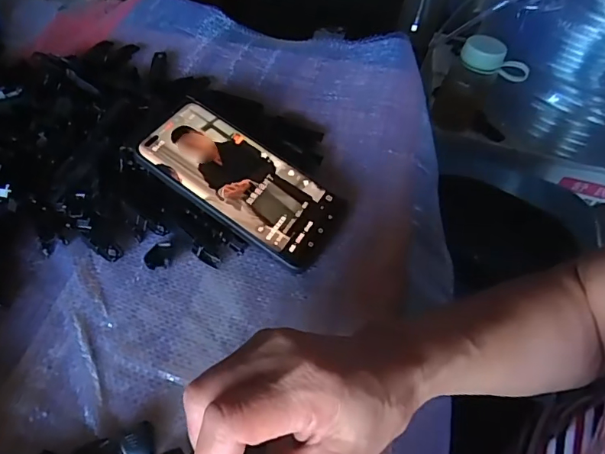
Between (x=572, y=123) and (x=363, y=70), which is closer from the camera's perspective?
(x=363, y=70)

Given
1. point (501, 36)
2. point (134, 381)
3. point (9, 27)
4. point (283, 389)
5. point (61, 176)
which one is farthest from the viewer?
point (501, 36)

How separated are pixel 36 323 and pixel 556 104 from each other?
2.676 ft

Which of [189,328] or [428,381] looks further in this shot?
[189,328]

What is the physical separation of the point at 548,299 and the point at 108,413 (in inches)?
11.11

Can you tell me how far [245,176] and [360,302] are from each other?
12.7 cm

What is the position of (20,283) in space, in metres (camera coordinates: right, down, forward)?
(-0.206, 0.041, 0.321)

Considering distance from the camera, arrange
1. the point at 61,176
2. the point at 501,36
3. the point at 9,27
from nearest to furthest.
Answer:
1. the point at 61,176
2. the point at 9,27
3. the point at 501,36

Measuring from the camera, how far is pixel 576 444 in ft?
1.179

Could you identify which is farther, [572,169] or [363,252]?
[572,169]

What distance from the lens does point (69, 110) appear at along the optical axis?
0.375m

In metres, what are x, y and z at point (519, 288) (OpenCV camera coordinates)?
(0.141, 0.039, 0.341)

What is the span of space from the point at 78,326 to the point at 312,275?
0.166 metres

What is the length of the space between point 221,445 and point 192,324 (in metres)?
0.147

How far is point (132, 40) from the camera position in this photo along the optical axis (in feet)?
1.700

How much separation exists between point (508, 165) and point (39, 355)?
2.511 ft

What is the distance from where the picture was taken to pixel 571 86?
0.780 m

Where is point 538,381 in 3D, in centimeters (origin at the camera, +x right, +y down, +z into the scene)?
(14.6, 9.6, 33.2)

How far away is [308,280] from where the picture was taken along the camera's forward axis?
0.348m

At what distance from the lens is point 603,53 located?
73.5 cm

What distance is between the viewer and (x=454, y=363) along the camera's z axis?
26.6 cm

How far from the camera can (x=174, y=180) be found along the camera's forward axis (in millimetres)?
347

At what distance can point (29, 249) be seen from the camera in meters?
0.336
